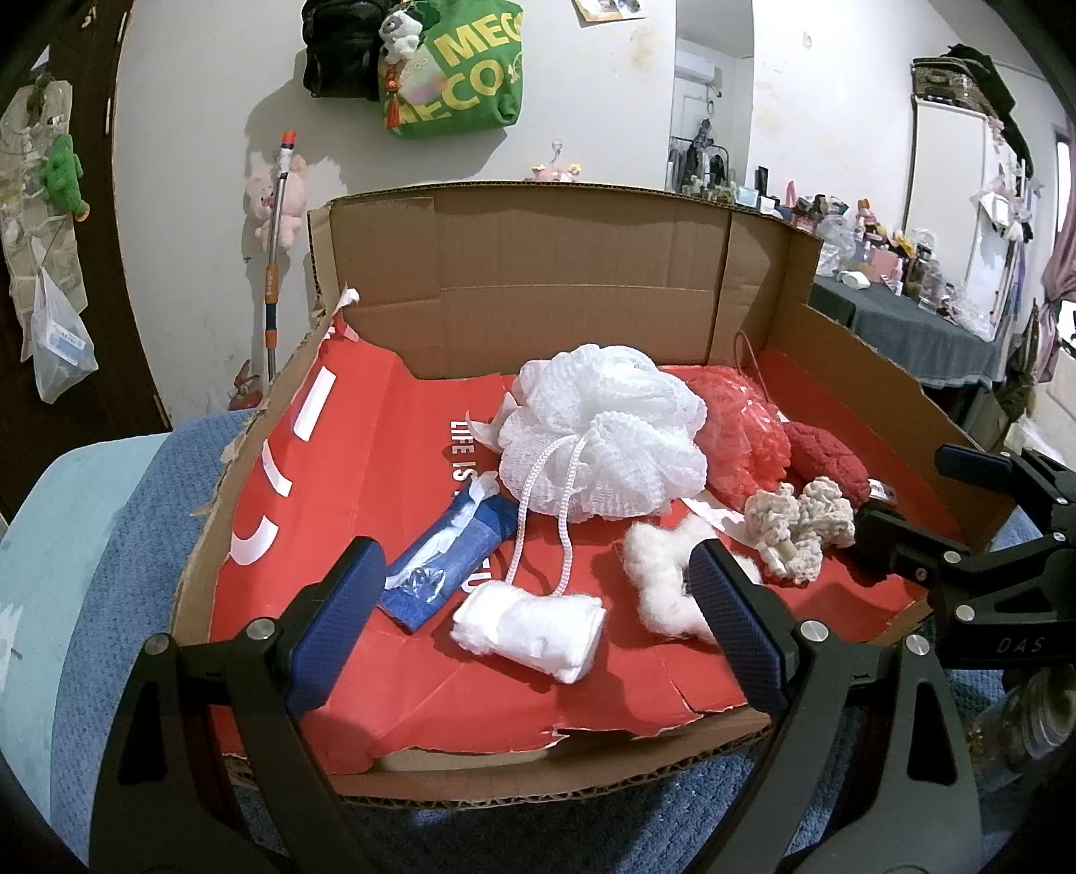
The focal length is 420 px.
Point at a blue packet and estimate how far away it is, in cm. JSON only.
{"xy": [451, 559], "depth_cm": 15.3}
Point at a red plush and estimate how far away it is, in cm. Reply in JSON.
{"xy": [828, 458], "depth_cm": 19.3}
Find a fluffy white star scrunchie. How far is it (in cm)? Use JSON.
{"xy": [660, 579], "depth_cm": 14.0}
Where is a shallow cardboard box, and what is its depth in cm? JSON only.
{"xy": [539, 269], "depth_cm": 26.4}
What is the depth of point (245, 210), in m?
0.823
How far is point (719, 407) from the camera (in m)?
0.194
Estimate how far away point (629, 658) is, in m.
0.132
